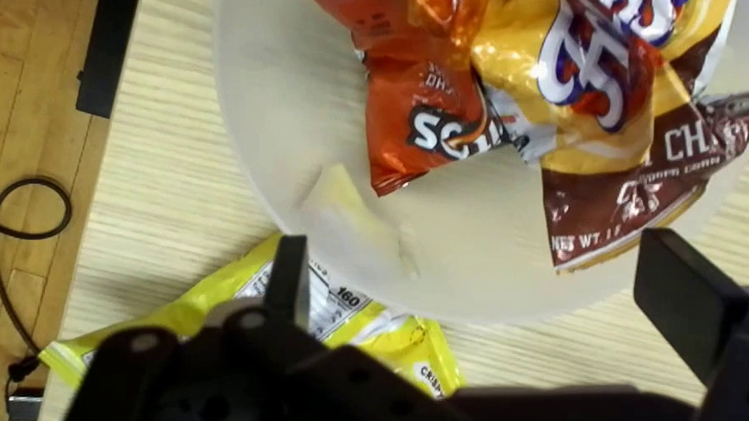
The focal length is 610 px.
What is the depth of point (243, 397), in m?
0.115
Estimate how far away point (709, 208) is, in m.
0.238
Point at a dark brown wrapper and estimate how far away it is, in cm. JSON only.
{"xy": [604, 204], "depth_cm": 20.0}
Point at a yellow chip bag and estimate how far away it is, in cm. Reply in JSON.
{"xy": [351, 320], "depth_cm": 26.9}
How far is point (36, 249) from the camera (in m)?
1.015
